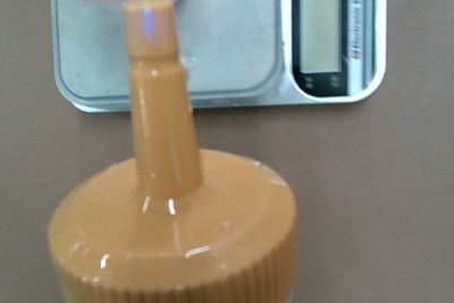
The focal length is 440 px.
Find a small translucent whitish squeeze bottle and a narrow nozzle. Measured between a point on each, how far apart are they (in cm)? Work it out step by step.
Small translucent whitish squeeze bottle: at (172, 245), depth ≈ 7.7 cm
Narrow nozzle: at (164, 128), depth ≈ 8.0 cm
Offset across the image ≈ 2.1 cm
Depth offset = 8.0 − 7.7 = 0.3 cm
Straight-line distance = √(offset across the image² + depth offset²) = √(2.1² + 0.3²) = 2.1 cm
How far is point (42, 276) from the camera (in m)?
0.336
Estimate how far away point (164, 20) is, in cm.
7.5
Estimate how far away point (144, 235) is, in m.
0.079
